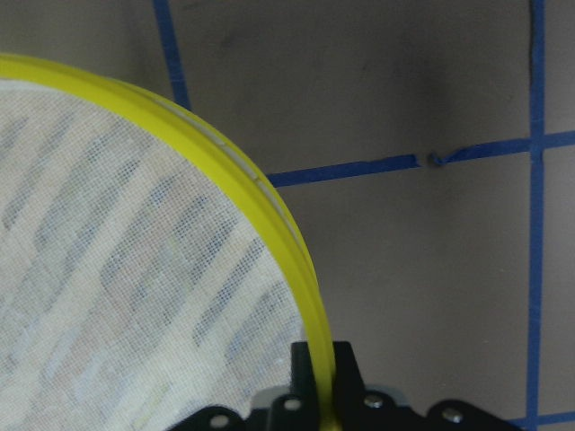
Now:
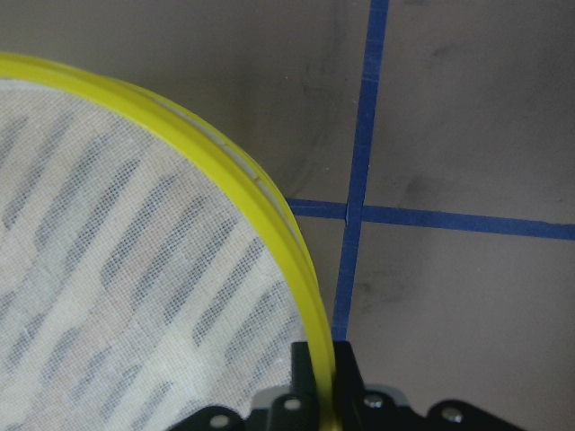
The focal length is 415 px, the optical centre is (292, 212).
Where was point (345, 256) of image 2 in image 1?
hidden
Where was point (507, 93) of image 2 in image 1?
[295, 61]
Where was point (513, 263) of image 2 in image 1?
[347, 202]
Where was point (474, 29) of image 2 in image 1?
[249, 14]
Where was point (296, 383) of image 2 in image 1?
on the gripper
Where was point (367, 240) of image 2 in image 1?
hidden
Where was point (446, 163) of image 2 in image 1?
[263, 133]
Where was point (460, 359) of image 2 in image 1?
[329, 290]
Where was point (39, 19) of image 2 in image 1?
out of view
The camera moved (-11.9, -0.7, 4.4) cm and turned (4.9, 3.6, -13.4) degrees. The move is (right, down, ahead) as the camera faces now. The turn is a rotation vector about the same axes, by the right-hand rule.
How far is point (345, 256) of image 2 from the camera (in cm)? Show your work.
In image 1: hidden, so can't triangulate
Estimated depth: about 25.6 cm
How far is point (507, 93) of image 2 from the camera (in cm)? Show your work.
In image 1: (295, 61)
Lens distortion: small
Corrected for the turn = (295, 61) rotated by (-4.9, -3.6, 13.4) degrees = (299, 102)
Parallax in x = 299 - 507 = -208 px
Pixels from centre = 299 - 292 = 7 px
Depth = (focal length * move right - pixels from centre * move ahead) / parallax = (415 * (-11.9) - 7 * 4.4) / (-208) = (-4938.5 - 30.8) / (-208) = -4969.3 / (-208) = 23.9 cm
